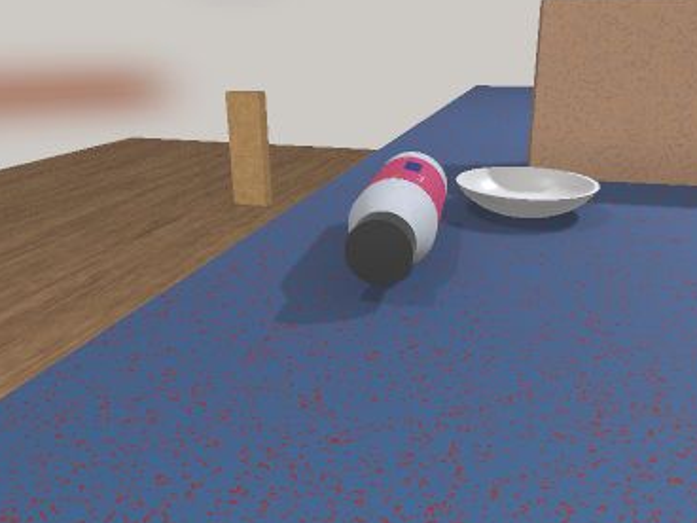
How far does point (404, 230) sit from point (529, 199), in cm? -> about 12.4 cm
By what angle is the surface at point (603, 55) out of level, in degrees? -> about 90°
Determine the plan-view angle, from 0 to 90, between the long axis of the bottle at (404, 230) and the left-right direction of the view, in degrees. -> about 77°
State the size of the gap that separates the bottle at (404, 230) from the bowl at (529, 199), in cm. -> about 1.7 cm
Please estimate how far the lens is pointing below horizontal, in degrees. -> about 22°
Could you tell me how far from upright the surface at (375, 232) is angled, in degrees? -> about 1°
